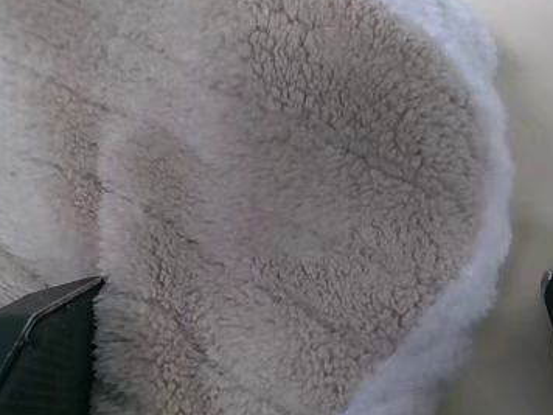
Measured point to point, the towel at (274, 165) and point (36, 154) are 4.2 cm apart.
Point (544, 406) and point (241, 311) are 4.5 cm apart.
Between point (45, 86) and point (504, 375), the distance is 8.7 cm.
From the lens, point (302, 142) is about 9.2 cm away.
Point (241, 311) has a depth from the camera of 8.6 cm.
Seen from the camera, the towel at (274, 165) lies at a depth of 9.3 cm.
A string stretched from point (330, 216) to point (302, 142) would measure 1.2 cm.
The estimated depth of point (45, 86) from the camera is 10.6 cm.
